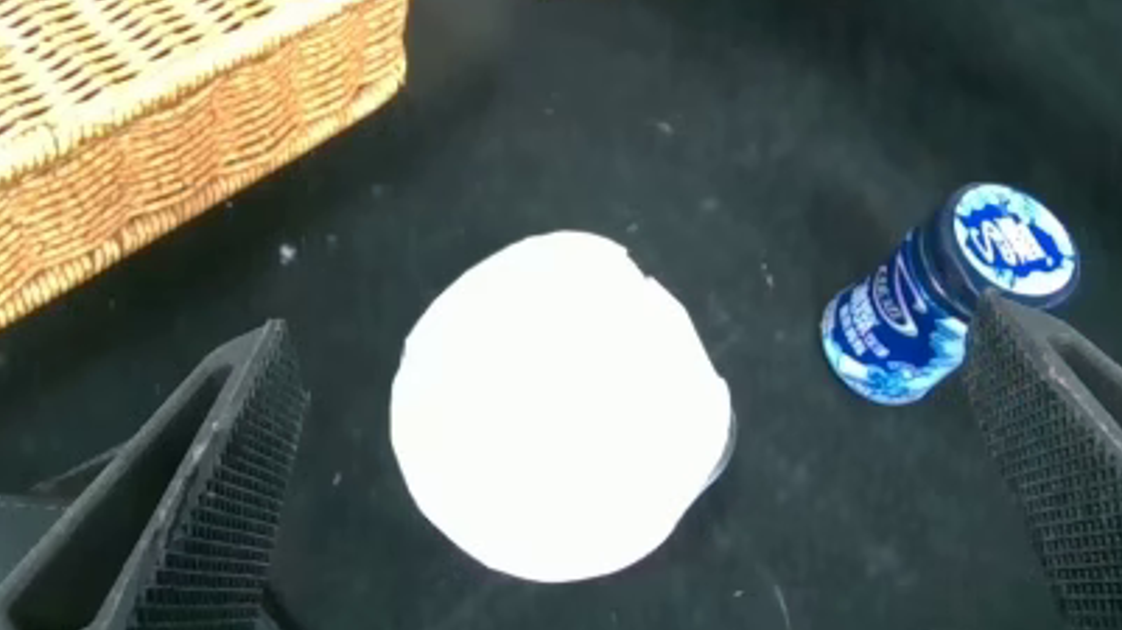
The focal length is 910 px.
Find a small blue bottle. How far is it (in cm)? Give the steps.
Pixel: (989, 245)
Endpoints: (832, 368), (1053, 216)
Span in the image = sqrt((1053 - 832)^2 + (368 - 216)^2) = 268 px
Physical span ≈ 8.7 cm
Distance from the camera = focal length * physical span / span in the image = 910 * 8.7 / 268 = 29.5 cm
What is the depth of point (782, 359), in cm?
33.0
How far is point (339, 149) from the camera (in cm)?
31.7
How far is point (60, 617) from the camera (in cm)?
7.5
